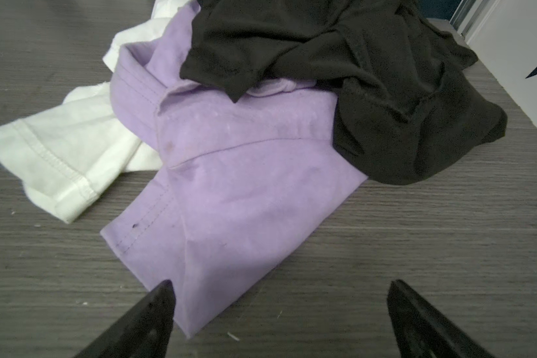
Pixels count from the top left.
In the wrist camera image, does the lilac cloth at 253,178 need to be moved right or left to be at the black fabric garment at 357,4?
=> Right
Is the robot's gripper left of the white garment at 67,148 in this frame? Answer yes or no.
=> No
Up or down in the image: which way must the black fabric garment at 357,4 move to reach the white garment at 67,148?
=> Down
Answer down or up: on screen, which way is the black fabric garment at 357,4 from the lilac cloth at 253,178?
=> Up
